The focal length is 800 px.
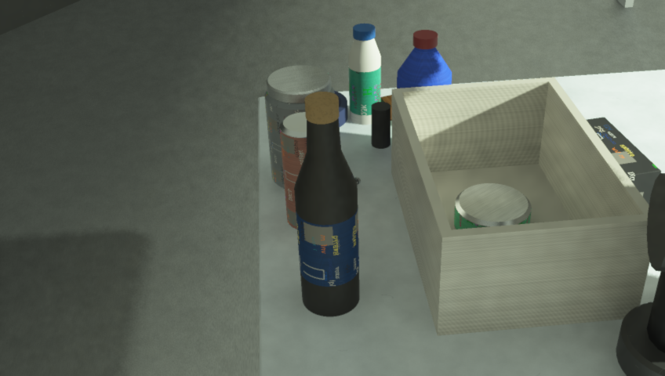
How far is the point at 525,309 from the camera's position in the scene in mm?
776

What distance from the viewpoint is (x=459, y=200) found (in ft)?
2.991

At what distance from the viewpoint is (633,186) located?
777mm

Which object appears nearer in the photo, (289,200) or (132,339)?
(289,200)

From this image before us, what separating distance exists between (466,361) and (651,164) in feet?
1.102

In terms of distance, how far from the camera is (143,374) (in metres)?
1.870

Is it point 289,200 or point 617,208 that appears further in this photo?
point 289,200

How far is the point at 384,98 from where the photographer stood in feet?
3.814

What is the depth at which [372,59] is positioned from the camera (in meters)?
1.092

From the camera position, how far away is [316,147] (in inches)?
28.43

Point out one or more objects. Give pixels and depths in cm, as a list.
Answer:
- bottle (364, 74): 109.9 cm
- can (491, 207): 89.8 cm
- cylinder (380, 124): 106.6 cm

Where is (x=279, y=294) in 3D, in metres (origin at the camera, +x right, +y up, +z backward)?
(-0.056, -0.112, -0.845)

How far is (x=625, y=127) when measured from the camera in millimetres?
1112

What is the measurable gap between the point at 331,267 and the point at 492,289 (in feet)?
0.508

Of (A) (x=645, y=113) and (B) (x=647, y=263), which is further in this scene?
(A) (x=645, y=113)

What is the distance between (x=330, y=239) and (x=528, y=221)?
25.7cm

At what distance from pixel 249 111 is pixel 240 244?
80.2cm

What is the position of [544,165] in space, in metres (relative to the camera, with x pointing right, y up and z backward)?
(0.267, 0.028, -1.011)
